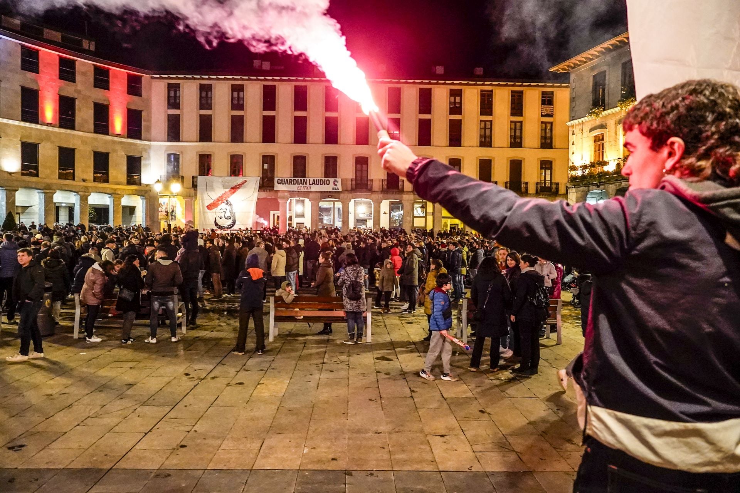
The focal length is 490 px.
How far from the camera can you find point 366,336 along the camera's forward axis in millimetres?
8914

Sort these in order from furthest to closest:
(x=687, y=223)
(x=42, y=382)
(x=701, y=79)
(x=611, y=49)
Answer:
1. (x=611, y=49)
2. (x=42, y=382)
3. (x=701, y=79)
4. (x=687, y=223)

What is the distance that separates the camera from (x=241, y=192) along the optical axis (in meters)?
19.2

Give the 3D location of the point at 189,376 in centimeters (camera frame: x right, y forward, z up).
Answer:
(-244, 662, -176)

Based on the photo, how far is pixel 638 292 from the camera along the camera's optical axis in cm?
116

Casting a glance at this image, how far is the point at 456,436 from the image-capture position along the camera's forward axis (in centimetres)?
467

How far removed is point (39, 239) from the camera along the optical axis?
446 inches

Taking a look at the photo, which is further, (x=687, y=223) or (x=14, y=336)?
(x=14, y=336)

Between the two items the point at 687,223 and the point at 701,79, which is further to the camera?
the point at 701,79

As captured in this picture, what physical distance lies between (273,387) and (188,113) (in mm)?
39233

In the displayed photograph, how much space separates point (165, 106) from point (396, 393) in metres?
40.7

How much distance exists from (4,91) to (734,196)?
4071cm

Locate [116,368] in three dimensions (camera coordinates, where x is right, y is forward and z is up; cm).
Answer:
(-359, 698, -173)

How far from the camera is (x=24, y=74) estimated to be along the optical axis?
33.0 metres

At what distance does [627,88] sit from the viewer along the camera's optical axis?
25328mm

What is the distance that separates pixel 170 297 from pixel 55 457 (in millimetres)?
4733

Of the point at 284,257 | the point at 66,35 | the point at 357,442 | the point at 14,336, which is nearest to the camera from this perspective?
the point at 357,442

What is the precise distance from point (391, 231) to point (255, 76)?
20.7 meters

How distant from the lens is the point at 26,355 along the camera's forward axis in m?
7.20

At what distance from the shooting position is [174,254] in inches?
440

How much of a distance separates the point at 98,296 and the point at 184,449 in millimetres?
5186

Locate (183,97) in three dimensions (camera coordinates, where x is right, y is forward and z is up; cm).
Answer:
(-1538, 4047, 1227)
